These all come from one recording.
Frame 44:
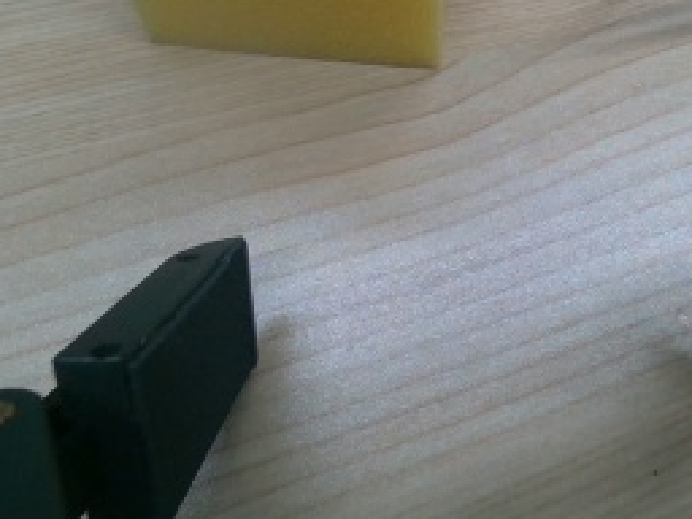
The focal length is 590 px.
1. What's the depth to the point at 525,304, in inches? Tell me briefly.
The camera is 4.1 inches from the point at 525,304.
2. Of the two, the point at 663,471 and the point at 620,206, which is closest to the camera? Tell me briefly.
The nearer one is the point at 663,471.
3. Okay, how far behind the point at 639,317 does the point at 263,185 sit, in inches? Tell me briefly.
About 0.8 inches further away.
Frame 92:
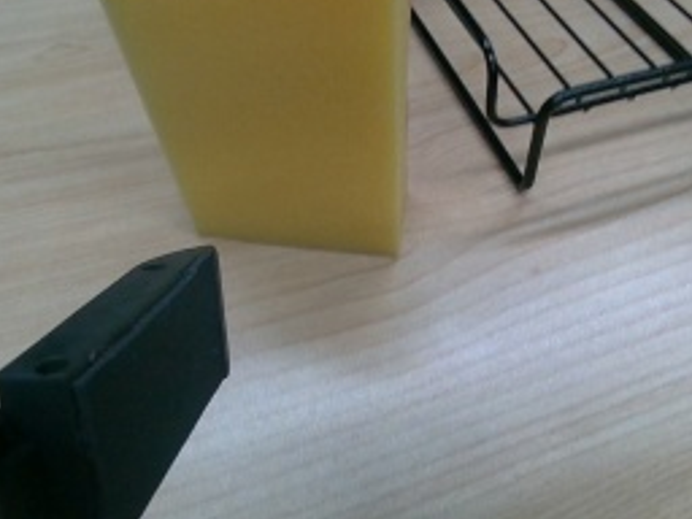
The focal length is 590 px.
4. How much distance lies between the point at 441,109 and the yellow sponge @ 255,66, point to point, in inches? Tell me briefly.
My estimate is 4.5 inches.
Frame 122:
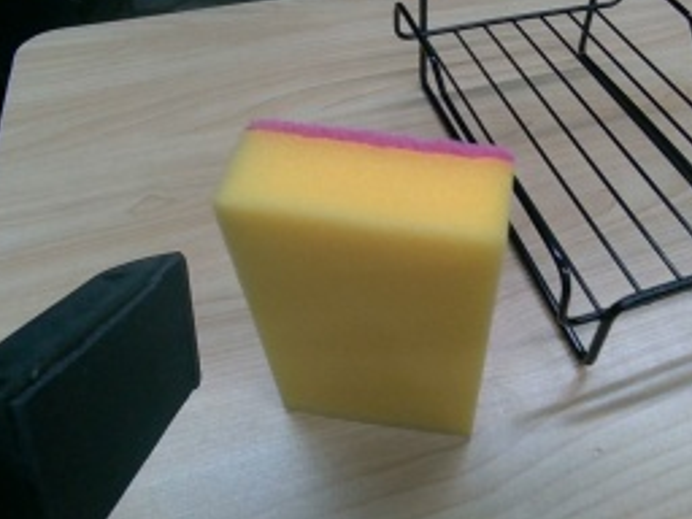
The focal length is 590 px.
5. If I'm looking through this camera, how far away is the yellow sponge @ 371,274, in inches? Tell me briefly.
It's 5.7 inches away.
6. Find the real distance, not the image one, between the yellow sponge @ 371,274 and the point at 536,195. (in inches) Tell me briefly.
Roughly 6.4 inches.
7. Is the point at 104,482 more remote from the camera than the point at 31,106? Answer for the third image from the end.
No.
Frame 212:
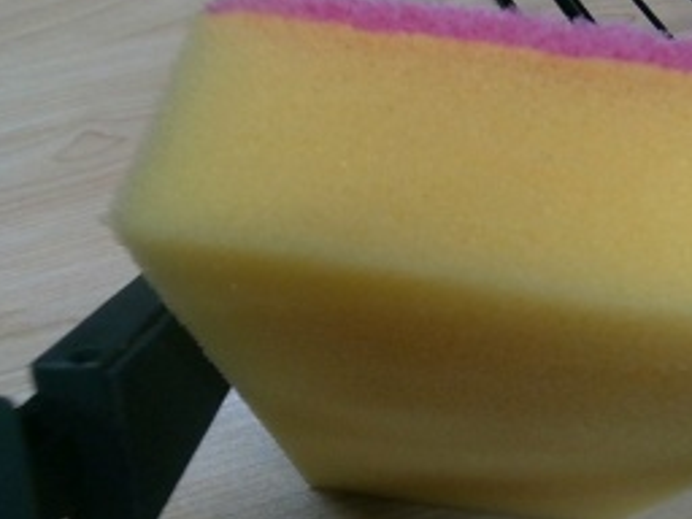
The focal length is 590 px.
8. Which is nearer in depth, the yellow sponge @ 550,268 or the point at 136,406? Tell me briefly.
The yellow sponge @ 550,268 is the nearer one.
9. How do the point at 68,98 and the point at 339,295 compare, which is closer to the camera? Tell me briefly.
The nearer one is the point at 339,295.
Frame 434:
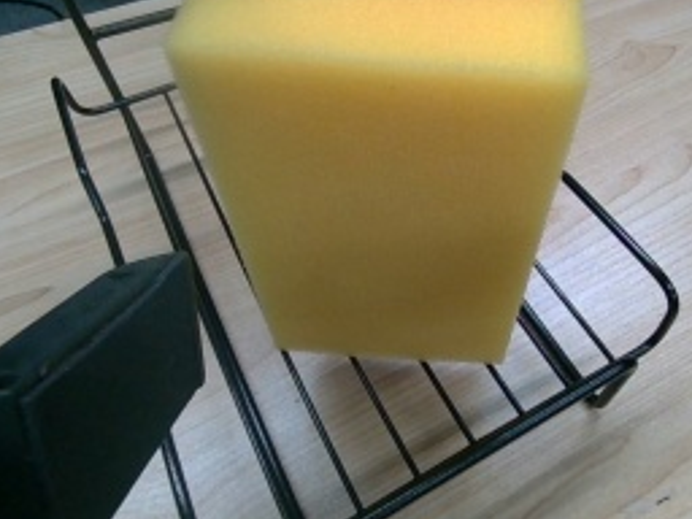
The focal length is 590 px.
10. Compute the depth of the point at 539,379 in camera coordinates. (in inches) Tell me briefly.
That's 8.2 inches.
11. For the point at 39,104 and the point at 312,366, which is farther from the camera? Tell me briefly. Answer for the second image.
I think the point at 39,104.
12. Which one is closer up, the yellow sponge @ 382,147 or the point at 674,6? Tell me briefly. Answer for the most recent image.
Should be the yellow sponge @ 382,147.
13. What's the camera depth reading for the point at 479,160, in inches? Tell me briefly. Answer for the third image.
The depth is 5.5 inches.
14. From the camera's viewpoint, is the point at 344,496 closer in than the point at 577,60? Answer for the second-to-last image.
No.
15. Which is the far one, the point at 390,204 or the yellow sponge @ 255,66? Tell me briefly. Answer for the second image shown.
The point at 390,204 is further.
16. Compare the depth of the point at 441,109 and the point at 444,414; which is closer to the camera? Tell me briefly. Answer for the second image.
The point at 444,414 is in front.
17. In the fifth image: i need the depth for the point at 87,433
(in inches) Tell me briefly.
Somewhere near 2.7 inches.
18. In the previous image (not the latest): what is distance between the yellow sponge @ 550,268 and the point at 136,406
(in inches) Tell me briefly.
Roughly 2.0 inches.
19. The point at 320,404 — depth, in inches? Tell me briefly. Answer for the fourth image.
Maybe 2.7 inches.
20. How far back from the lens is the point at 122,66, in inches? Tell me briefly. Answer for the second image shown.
About 10.4 inches.
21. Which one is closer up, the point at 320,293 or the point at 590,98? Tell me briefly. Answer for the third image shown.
Should be the point at 320,293.
